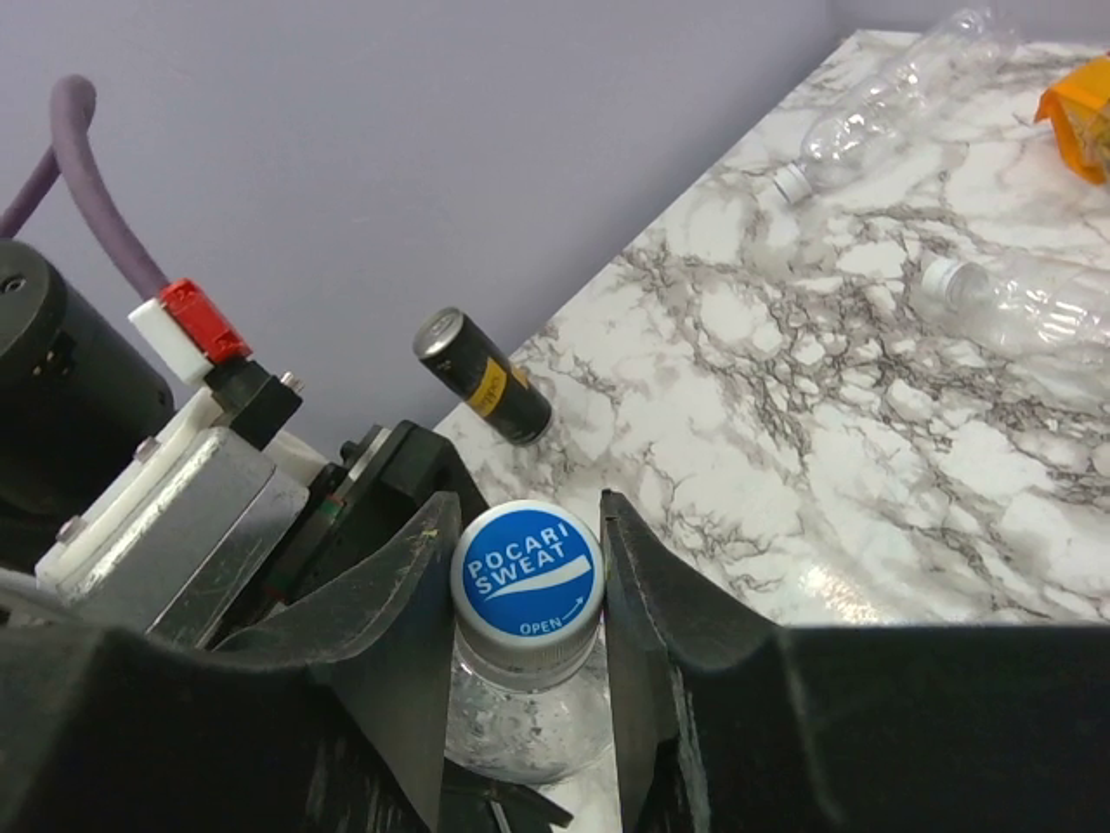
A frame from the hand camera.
### If this photo were flipped top to bottom, would the bottle at x=958, y=56 appear to the left or right of the white cap at x=529, y=563?
right

### In this photo, which edge of the white cap at x=529, y=563 faces toward the bottle at x=958, y=56: right or left?
right

### If you convert top-origin pixel y to y-up coordinates using y' = height - y, which has the smaller y', the bottle at x=958, y=56 or the white cap at x=529, y=563?
the white cap

